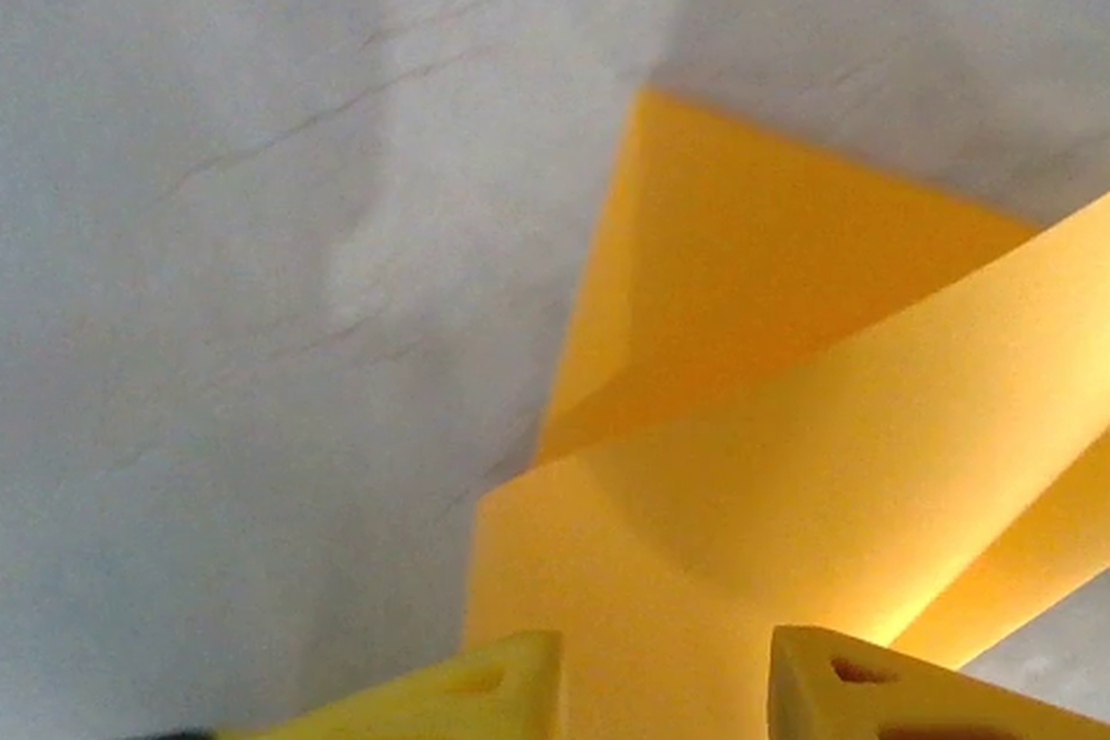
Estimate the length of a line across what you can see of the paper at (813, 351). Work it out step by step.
Actual size ≈ 7.7 cm
Edges: (644, 92), (999, 635)
Size in pixels = √((999 − 644)² + (635 − 92)²) = 649 px
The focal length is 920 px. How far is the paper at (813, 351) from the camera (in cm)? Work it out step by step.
Depth = focal length × actual size ÷ size in pixels = 920 × 7.7 ÷ 649 = 10.9 cm
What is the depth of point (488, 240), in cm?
12.7
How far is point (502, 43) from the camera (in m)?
0.119
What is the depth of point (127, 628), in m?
0.190
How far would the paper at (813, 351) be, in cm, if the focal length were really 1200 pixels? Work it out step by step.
Depth = focal length × actual size ÷ size in pixels = 1200 × 7.7 ÷ 649 = 14.2 cm
